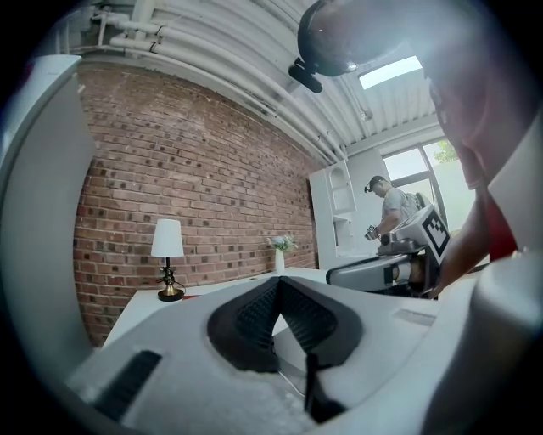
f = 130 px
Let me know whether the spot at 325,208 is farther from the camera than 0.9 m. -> Yes
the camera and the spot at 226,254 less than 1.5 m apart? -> Yes
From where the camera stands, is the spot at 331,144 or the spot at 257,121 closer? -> The spot at 257,121 is nearer the lens.
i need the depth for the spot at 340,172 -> Its depth is about 1.50 m.
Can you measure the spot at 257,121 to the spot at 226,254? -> roughly 1.53 m
